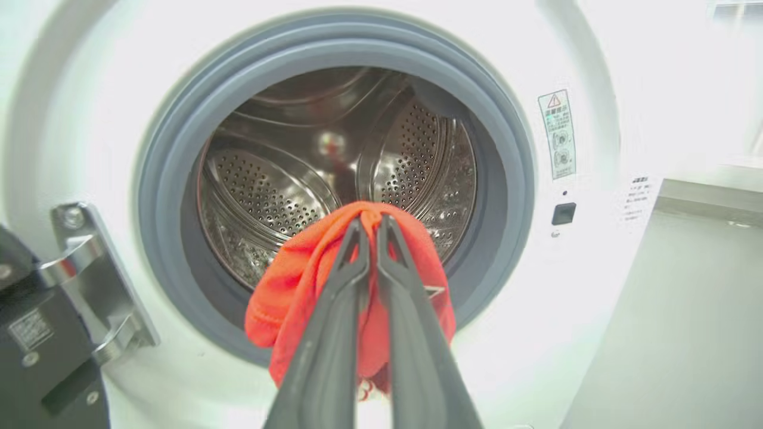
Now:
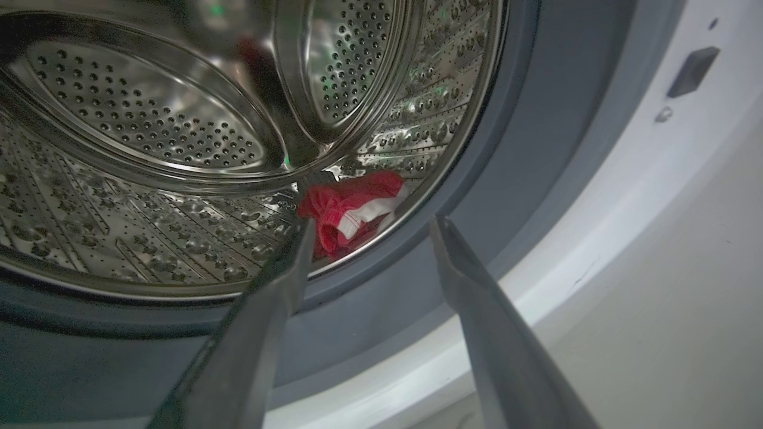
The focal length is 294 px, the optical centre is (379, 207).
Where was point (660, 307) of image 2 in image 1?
[652, 413]
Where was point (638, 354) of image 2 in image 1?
out of view
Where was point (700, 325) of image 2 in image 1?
out of view
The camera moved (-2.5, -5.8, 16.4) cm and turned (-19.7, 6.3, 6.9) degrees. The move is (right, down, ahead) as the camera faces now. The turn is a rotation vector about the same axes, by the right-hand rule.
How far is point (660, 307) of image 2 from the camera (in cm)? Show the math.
Same point in image 1: (652, 413)
Lens distortion: too large to triangulate
Depth ~ 52.4 cm
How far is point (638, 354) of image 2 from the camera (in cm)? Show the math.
Same point in image 1: out of view, so can't triangulate
Depth ~ 47.6 cm
